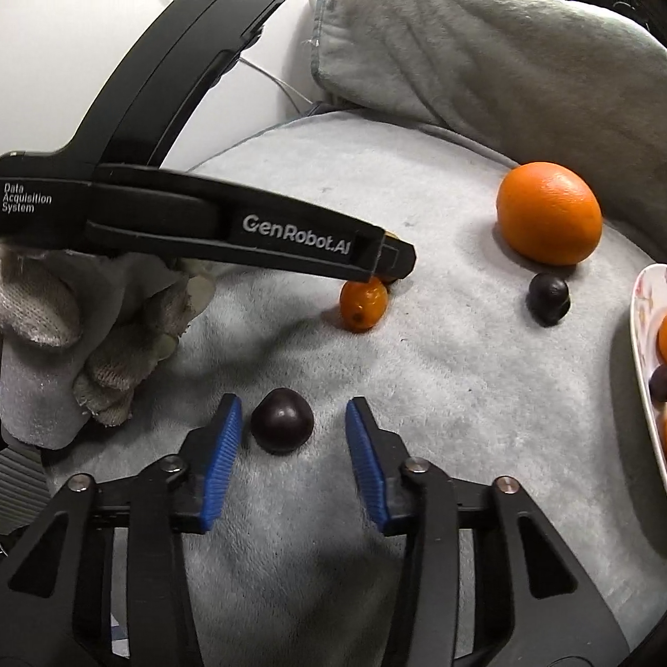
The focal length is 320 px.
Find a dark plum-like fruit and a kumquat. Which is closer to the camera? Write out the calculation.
Dark plum-like fruit: pixel (282, 419), depth ~ 11.4 cm
Kumquat: pixel (363, 306), depth ~ 14.4 cm
Comparison: 11.4 < 14.4
Closer to the camera: dark plum-like fruit
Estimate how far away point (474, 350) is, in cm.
13.2
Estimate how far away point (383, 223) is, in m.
0.202
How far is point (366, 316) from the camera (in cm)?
14.5
